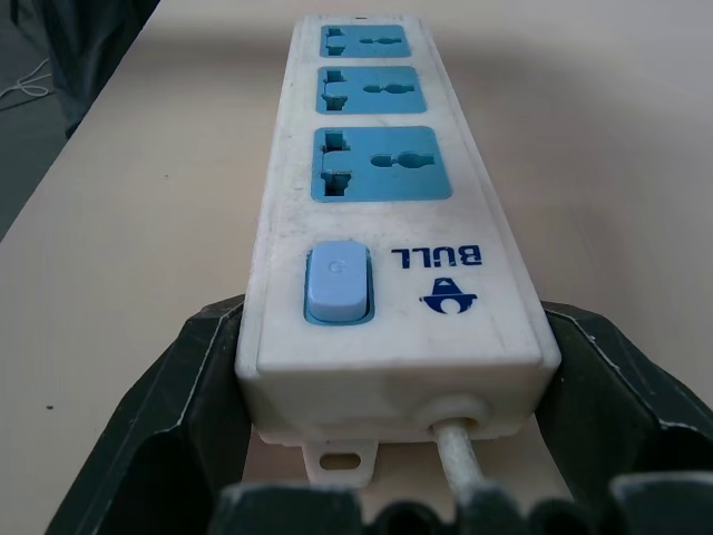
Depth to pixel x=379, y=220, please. 9.3 cm.
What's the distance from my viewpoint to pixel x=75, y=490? 5.5 cm.
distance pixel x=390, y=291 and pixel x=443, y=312 1.0 cm.
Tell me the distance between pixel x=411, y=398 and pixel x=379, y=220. 3.7 cm.
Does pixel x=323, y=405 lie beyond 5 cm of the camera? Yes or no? Yes.
